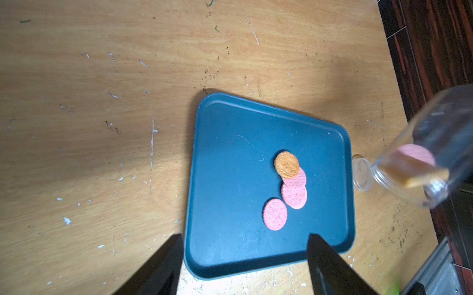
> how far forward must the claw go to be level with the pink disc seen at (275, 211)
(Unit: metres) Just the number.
0.122
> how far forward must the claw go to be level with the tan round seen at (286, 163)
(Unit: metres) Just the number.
0.164
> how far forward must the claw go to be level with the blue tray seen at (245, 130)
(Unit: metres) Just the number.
0.174
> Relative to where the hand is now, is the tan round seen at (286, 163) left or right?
right
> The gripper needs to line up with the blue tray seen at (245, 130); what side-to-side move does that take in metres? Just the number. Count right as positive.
+0.005
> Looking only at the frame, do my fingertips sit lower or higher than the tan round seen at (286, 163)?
lower
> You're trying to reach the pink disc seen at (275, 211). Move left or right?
right
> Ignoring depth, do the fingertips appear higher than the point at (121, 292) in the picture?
yes
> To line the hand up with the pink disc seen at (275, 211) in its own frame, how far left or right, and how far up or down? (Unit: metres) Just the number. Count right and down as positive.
[+0.050, +0.103]
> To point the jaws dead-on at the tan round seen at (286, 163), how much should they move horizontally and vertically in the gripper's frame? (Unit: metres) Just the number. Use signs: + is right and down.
[+0.071, +0.050]
